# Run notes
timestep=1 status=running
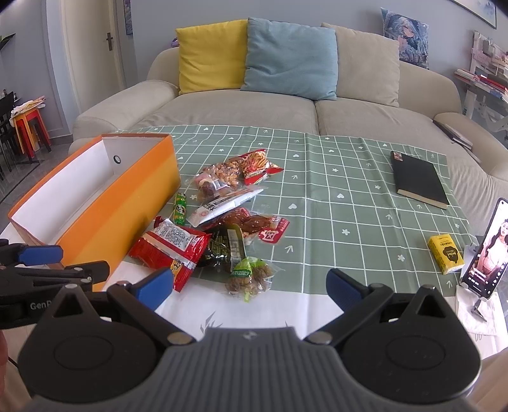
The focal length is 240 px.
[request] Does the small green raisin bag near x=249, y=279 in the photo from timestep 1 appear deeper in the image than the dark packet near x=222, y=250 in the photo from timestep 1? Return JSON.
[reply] {"answer": false}
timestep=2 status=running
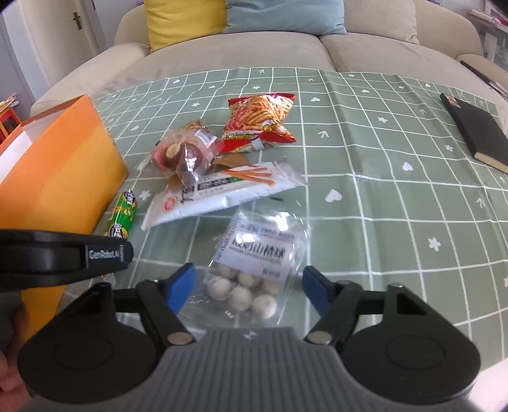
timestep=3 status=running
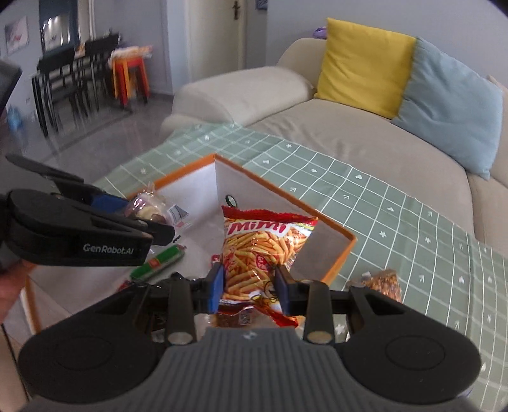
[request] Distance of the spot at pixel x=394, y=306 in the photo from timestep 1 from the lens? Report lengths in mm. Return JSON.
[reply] {"answer_mm": 75}
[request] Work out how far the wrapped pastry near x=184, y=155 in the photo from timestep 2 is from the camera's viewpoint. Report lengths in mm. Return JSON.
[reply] {"answer_mm": 197}
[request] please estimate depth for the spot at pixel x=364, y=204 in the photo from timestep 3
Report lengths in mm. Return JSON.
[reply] {"answer_mm": 429}
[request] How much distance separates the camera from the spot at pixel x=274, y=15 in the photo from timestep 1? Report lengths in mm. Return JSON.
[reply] {"answer_mm": 1009}
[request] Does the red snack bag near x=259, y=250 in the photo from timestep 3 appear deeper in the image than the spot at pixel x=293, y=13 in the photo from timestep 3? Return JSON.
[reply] {"answer": false}
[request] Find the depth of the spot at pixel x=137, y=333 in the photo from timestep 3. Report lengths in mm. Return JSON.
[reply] {"answer_mm": 54}
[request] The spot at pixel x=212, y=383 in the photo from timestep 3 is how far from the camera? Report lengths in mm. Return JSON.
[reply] {"answer_mm": 40}
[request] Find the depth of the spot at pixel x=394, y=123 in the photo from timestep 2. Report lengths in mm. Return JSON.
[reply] {"answer_mm": 270}
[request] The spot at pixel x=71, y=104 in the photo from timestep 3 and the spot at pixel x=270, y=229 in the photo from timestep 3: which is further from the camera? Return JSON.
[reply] {"answer": "spot at pixel x=71, y=104 in the photo from timestep 3"}
